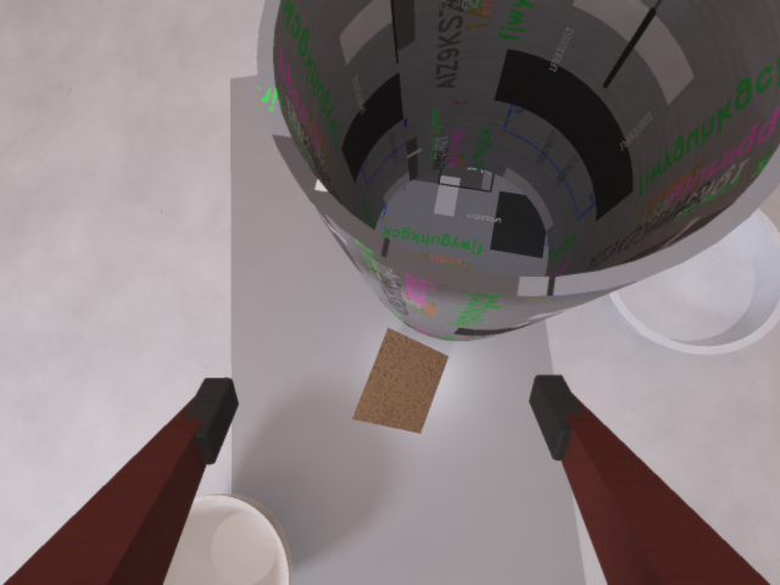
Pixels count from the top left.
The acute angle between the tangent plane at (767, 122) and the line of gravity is 0 deg.
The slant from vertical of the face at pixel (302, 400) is 90 deg.
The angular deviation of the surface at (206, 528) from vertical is 36 deg.
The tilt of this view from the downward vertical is 12 deg.
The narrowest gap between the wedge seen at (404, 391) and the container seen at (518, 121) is 6mm.
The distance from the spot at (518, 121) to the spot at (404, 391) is 167mm.
